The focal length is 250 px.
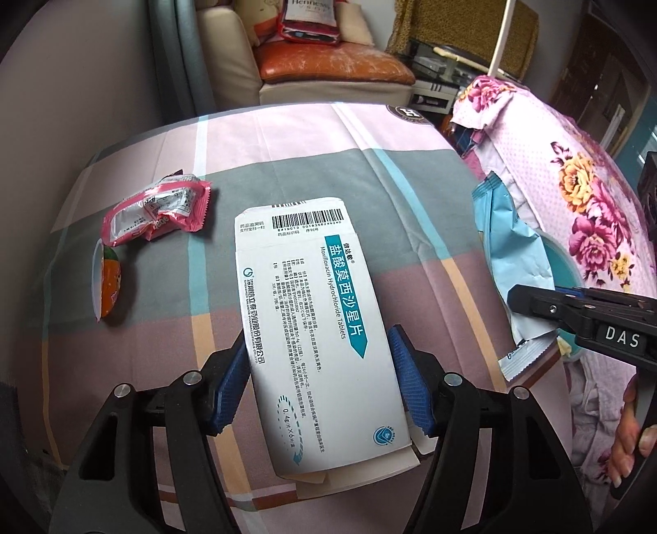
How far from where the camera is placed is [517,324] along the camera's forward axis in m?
0.131

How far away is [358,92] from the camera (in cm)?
80.7

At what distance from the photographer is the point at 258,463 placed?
0.123 meters

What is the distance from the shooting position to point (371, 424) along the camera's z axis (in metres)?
0.089

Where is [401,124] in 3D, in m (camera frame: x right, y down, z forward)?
(0.120, -0.214, 0.322)

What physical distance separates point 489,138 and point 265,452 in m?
0.779

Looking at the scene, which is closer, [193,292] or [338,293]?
[338,293]

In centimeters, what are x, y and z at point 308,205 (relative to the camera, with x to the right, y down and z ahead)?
(-0.7, -3.2, 13.0)

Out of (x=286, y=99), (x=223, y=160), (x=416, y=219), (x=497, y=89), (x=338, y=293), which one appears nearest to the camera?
(x=338, y=293)

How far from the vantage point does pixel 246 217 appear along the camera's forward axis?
12.4 centimetres

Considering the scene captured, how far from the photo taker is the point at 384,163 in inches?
10.43

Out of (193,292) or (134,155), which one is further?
(134,155)

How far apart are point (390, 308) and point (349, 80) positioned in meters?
0.930

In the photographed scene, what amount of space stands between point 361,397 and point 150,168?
33.0 cm

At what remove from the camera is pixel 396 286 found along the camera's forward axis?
193 mm

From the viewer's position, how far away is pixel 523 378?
0.155 meters

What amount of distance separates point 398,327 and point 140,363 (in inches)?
7.15

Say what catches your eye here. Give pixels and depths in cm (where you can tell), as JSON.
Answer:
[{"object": "orange jelly cup", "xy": [109, 284], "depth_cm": 14.7}, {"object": "floral pink bedspread", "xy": [583, 193]}, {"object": "orange cushion", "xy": [333, 66], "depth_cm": 70.9}, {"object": "white medicine box", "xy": [312, 325], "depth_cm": 10.4}, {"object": "pink crumpled wrapper", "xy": [160, 210], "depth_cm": 18.4}]
